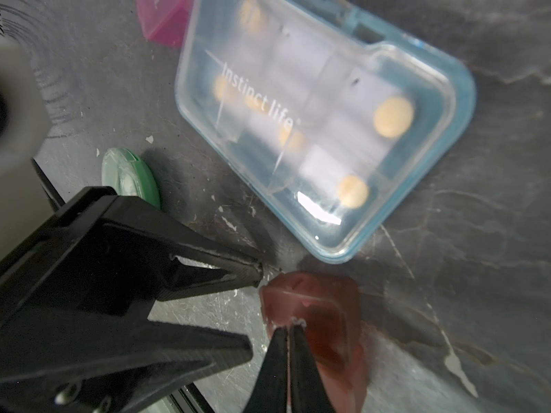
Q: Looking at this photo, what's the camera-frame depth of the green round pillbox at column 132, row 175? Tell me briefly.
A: About 0.175 metres from the camera.
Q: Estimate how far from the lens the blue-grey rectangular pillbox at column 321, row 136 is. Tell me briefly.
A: Maybe 0.090 metres.
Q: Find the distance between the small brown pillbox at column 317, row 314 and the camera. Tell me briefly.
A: 0.091 metres or so.
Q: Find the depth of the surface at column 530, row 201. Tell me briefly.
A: Roughly 0.062 metres.
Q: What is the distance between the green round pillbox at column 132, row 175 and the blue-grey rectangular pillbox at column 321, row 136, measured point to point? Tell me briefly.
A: Close to 0.149 metres.
